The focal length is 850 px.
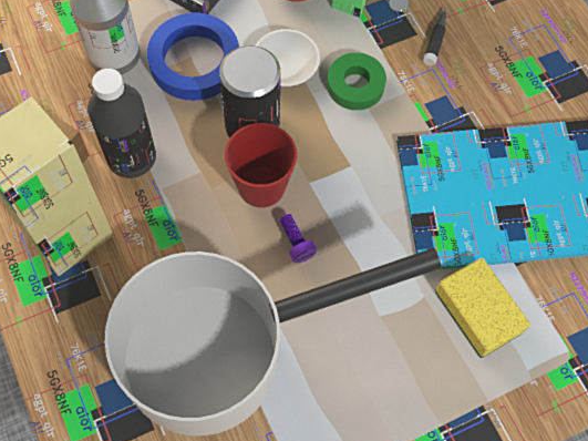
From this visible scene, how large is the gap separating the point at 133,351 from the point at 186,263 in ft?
0.390

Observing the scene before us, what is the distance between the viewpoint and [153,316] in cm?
92.3

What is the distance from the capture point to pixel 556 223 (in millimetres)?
972

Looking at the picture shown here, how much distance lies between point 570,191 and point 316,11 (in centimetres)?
38.9

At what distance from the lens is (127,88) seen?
2.917 feet

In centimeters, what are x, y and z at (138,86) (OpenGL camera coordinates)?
(-19.1, 16.4, -104.5)

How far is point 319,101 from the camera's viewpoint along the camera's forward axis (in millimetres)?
1042

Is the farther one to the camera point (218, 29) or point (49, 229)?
point (218, 29)

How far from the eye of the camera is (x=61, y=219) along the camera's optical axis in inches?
33.66

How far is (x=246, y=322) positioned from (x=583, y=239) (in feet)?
1.277

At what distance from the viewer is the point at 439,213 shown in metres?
0.974

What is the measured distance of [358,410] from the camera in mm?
891

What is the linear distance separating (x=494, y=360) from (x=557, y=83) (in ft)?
1.205

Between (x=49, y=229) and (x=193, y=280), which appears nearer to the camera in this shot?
(x=49, y=229)

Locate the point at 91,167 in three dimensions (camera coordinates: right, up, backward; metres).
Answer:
(-0.239, 0.062, -0.999)

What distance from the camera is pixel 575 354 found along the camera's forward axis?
0.922 meters
